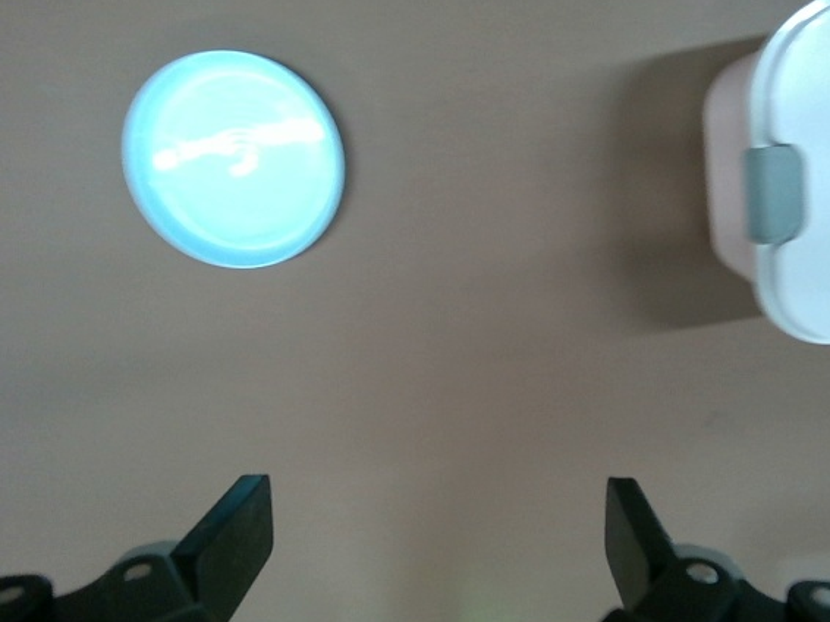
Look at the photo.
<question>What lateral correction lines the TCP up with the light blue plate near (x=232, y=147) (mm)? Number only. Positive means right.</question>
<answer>-204</answer>
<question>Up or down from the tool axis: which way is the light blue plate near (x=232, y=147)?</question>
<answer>up</answer>
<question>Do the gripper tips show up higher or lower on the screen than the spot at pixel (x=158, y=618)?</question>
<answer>higher</answer>
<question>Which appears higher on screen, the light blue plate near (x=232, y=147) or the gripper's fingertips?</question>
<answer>the light blue plate near (x=232, y=147)</answer>
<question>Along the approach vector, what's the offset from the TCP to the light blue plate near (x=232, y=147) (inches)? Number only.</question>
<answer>13.8</answer>
